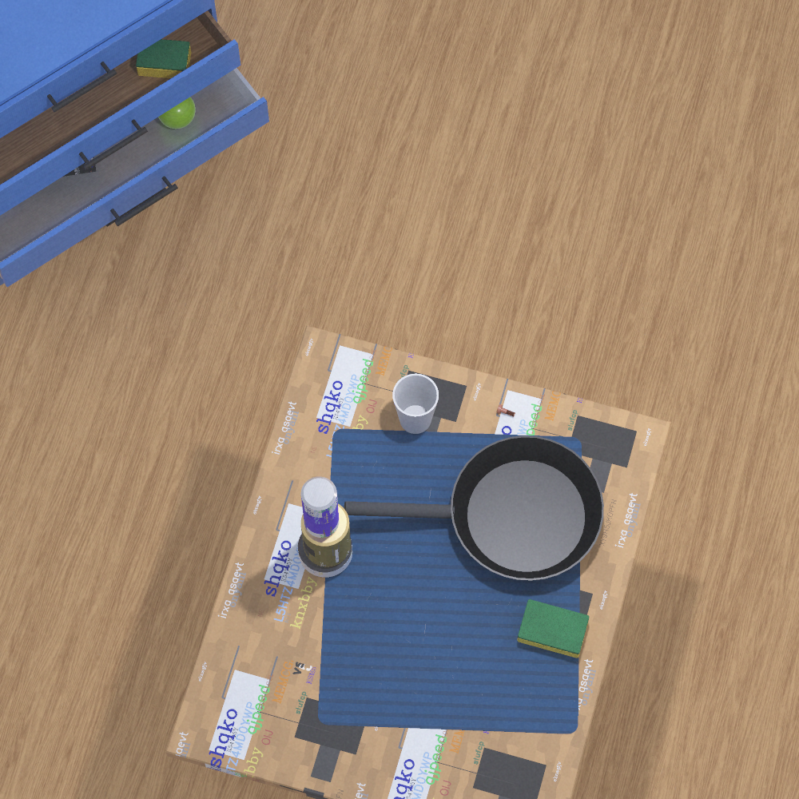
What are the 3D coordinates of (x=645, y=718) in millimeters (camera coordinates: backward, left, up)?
(-4569, -460, -596)

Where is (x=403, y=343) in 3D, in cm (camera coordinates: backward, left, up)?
(-485.2, -0.7, 11.2)

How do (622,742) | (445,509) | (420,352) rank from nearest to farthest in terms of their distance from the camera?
(445,509) < (622,742) < (420,352)

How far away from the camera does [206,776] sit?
14.865ft

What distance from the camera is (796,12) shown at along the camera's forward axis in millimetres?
5128

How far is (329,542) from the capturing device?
3.705 meters

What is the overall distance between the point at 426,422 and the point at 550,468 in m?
0.213

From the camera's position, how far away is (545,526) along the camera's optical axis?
3.861m

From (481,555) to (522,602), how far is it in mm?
97

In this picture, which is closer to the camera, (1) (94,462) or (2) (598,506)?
(2) (598,506)

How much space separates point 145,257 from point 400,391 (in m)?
1.201

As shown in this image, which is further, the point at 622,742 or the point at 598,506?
the point at 622,742

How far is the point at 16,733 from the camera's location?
4.562 meters

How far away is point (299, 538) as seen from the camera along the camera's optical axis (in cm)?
382.6

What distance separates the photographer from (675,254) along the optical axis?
492.2 cm

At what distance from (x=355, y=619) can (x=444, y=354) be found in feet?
3.709

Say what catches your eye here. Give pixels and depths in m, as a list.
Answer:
- sponge (553, 628): 3.775 m
- cup (415, 402): 3.929 m

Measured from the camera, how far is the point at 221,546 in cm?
469.7
